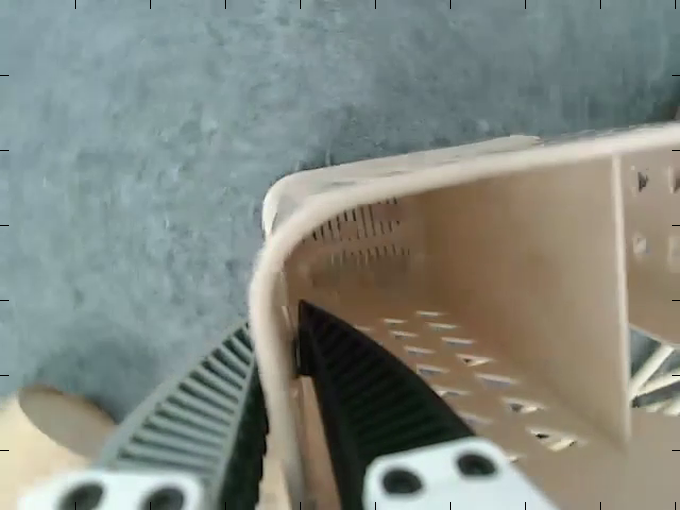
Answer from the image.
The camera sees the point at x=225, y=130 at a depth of 0.226 m.
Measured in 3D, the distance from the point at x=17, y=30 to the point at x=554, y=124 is 0.251 m.
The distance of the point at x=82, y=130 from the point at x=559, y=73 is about 0.225 m.
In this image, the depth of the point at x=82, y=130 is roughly 0.221 m.
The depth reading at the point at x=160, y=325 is 0.229 m.
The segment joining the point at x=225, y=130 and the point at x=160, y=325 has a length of 0.097 m.
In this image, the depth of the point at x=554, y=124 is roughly 0.235 m.
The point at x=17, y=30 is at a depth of 0.213 m.
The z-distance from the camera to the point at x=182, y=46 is 0.218 m.
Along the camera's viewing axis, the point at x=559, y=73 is 0.231 m out.
